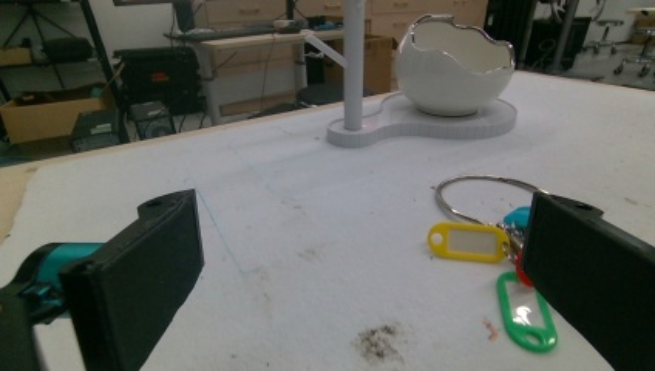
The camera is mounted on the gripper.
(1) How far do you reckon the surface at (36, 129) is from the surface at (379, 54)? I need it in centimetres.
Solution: About 221.4 centimetres.
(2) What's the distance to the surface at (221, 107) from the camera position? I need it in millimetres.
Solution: About 2042 millimetres.
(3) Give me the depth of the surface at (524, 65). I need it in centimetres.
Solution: About 319.8 centimetres.
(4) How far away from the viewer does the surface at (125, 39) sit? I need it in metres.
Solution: About 2.719 metres.
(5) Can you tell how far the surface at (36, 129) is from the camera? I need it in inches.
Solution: About 78.1 inches.
